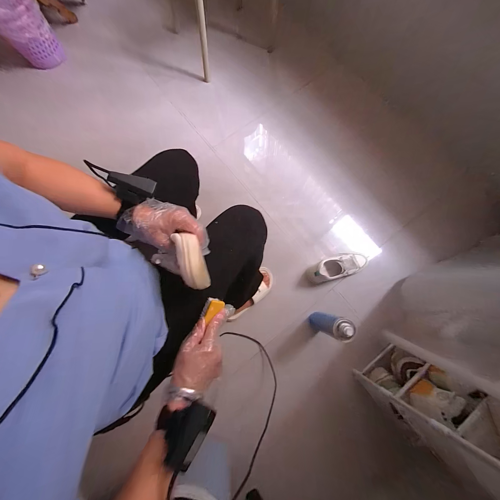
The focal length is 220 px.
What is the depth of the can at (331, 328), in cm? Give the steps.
Edges: (307, 317), (355, 334)
Physical size parallel to the image plane ≈ 15.7 cm
Size in pixels = √((355 - 307)² + (334 - 317)²) = 51 px
Depth = focal length · physical size / size in pixels = 220 · 15.7 / 51 = 67.7 cm
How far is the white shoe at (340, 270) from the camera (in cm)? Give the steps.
Edges: (304, 276), (367, 259)
Physical size parallel to the image plane ≈ 23.7 cm
Size in pixels = √((367 - 304)² + (276 - 259)²) = 65 px
Depth = focal length · physical size / size in pixels = 220 · 23.7 / 65 = 80.2 cm
